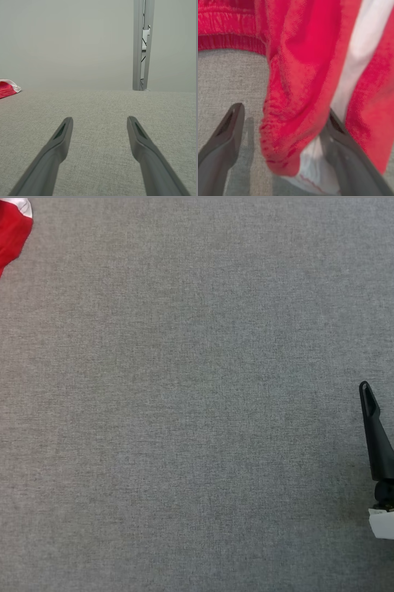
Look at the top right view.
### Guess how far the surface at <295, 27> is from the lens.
9 centimetres

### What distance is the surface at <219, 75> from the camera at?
15 centimetres

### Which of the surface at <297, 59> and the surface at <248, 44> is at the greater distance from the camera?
the surface at <248, 44>

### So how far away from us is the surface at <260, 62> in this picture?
15 centimetres

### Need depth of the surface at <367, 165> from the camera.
7 centimetres

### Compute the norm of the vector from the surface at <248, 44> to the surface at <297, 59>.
8 centimetres

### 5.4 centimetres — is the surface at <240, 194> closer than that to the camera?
nope

